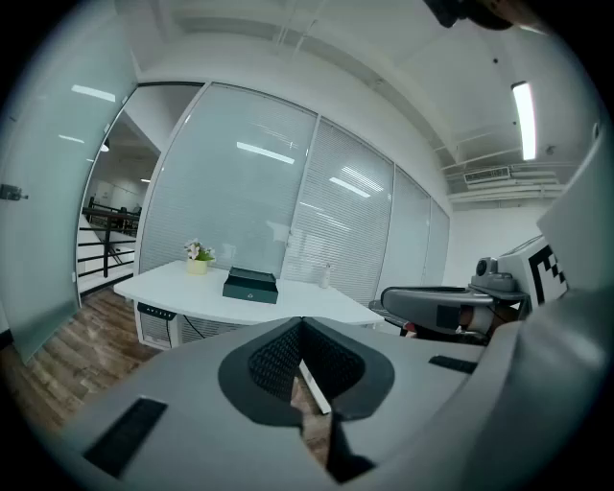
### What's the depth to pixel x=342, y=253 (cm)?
134.2 centimeters from the camera.

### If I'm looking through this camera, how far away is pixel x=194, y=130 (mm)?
Looks like 800 millimeters.

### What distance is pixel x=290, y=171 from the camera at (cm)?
Looks like 111.9 centimeters.

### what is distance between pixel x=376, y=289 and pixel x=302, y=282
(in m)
About 0.920 meters, straight-line.

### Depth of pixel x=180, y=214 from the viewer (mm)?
It's about 840 millimeters away.

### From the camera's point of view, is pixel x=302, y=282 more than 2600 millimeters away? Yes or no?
no

